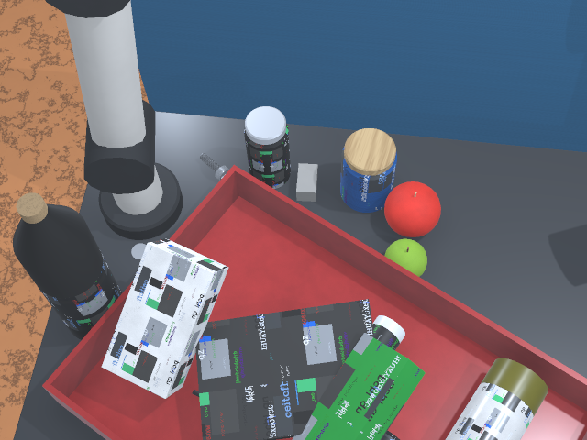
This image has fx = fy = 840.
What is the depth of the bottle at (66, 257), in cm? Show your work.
Actual span ≈ 8.5 cm
Endpoints: (34, 280), (93, 238)
Span in the image = √((93 − 34)² + (280 − 238)²) = 72 px
Depth = focal length × actual span ÷ span in the image = 840 × 8.5 ÷ 72 = 99.2 cm
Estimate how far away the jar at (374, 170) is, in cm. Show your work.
Actual span ≈ 7.4 cm
Endpoints: (342, 169), (395, 171)
Span in the image = √((395 − 342)² + (171 − 169)²) = 53 px
Depth = focal length × actual span ÷ span in the image = 840 × 7.4 ÷ 53 = 117.3 cm
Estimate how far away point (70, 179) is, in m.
2.345
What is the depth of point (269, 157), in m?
1.189
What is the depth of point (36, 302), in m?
2.168
